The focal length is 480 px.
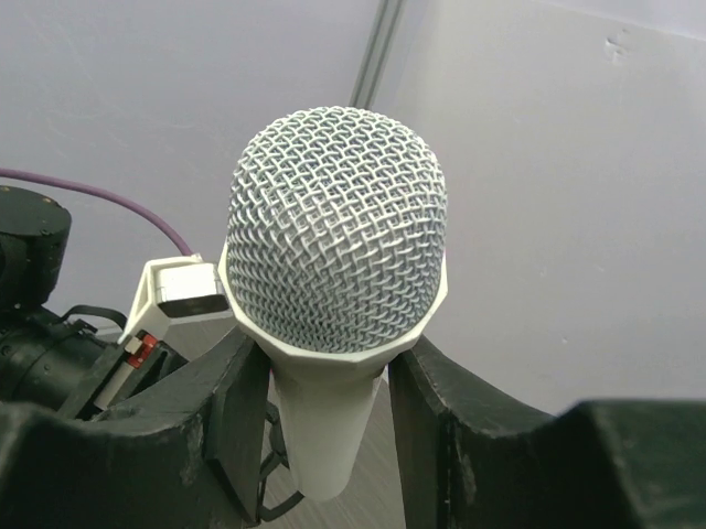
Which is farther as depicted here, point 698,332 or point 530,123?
point 530,123

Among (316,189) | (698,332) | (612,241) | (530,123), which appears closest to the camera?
(316,189)

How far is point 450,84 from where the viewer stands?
28.08 inches

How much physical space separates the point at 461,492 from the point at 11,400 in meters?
0.302

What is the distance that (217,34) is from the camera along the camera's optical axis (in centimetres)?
64.2

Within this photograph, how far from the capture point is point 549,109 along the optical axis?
604 mm

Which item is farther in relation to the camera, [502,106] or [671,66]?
[502,106]

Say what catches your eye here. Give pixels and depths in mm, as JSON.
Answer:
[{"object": "white microphone", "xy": [338, 265], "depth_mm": 84}]

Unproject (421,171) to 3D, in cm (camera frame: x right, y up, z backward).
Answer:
(1.3, 1.7, -8.8)

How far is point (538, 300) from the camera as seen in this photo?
626 mm

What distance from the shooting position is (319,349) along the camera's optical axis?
0.309 feet

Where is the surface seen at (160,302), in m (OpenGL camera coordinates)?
(-0.116, -0.023, -0.283)

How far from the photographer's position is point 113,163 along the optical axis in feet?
2.131

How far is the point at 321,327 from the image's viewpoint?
91 millimetres

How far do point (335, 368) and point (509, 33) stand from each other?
667 millimetres

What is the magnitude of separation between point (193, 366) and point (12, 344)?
0.235 m

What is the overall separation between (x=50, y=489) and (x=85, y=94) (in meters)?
0.672

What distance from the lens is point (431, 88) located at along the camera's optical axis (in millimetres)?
739
